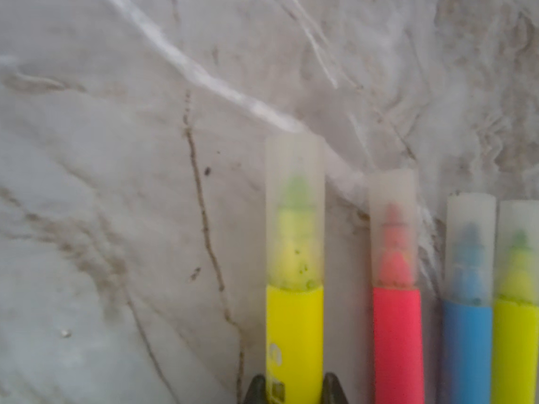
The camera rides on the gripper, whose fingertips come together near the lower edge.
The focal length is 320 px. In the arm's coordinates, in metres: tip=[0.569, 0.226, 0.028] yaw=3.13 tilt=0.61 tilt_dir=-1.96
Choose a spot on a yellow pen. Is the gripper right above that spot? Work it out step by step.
Yellow pen: at (290, 294)
Going straight down, the gripper lands at: (291, 390)
Error right in the image ≈ -0.004 m
Error up in the image ≈ 0.029 m
Image right, in the arm's axes = (cos(yaw), sin(yaw)) = (cos(3.13), sin(3.13)) = (-1.000, 0.012)
Image up, in the arm's axes = (-sin(yaw), cos(yaw)) = (-0.012, -1.000)
Move = error right × image right + error up × image up = -0.004 × (-1.000, 0.012) + 0.029 × (-0.012, -1.000) = (0.004, -0.029) m
Target = tip + move = (0.569, 0.226) + (0.004, -0.029) = (0.573, 0.197) m
Length of the move = √(0.004² + (-0.029)²) = 0.029 m
Lined up (within 0.02 m)? 0.029 ≥ 0.02, so no
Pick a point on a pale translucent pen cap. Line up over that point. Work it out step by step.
Pale translucent pen cap: at (519, 233)
Going straight down, the gripper lands at: (291, 390)
Error right in the image ≈ 0.088 m
Error up in the image ≈ 0.043 m
Image right, in the arm's axes = (cos(yaw), sin(yaw)) = (cos(3.13), sin(3.13)) = (-1.000, 0.012)
Image up, in the arm's axes = (-sin(yaw), cos(yaw)) = (-0.012, -1.000)
Move = error right × image right + error up × image up = 0.088 × (-1.000, 0.012) + 0.043 × (-0.012, -1.000) = (-0.089, -0.042) m
Target = tip + move = (0.569, 0.226) + (-0.089, -0.042) = (0.480, 0.184) m
Length of the move = √((-0.089)² + (-0.042)²) = 0.098 m
Lined up before moving (within 0.02 m)? 0.098 ≥ 0.02, so no
